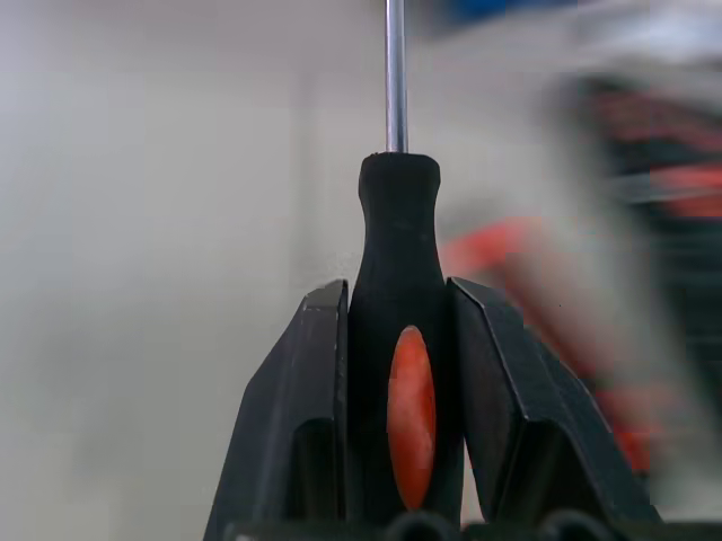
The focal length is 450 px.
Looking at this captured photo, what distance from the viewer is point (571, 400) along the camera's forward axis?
62mm

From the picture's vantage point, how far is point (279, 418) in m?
0.060

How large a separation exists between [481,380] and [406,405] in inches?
0.52

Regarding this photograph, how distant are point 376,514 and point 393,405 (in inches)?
0.71

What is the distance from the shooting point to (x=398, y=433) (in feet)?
0.243

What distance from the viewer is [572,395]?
6.3 cm

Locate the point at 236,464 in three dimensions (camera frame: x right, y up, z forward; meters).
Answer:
(-0.016, -0.025, 0.058)

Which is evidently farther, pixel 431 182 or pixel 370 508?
pixel 431 182

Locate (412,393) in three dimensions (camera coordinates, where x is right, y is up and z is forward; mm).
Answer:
(9, -21, 76)

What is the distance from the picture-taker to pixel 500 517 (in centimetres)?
6.5

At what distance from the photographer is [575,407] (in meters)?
0.061

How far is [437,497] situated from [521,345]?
30mm

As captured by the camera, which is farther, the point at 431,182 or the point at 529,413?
the point at 431,182

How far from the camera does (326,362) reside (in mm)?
66

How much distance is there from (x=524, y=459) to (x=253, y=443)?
1.46 inches

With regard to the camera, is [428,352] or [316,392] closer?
[316,392]

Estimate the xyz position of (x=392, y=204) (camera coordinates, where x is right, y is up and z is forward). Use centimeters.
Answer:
(0.7, 1.4, 9.6)

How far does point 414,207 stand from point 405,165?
0.43 inches

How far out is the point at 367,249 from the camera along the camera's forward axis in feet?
0.311

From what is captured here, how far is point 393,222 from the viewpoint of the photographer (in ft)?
0.310
